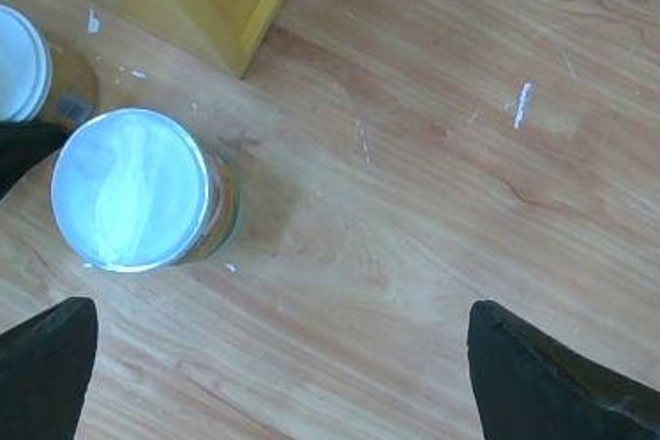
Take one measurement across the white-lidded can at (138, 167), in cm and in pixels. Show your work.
Actual size ≈ 7.4 cm
Edges: (126, 110), (159, 265)
Size in pixels = √((159 - 126)² + (265 - 110)²) = 158 px
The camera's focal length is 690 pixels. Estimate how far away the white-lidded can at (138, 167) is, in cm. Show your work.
Distance = focal length × actual size / size in pixels = 690 × 7.4 / 158 = 32.3 cm
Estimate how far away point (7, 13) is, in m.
0.334
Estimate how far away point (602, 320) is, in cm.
37.6
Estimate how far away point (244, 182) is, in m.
0.396
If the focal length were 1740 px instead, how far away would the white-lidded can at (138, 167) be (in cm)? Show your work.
Distance = focal length × actual size / size in pixels = 1740 × 7.4 / 158 = 81.5 cm
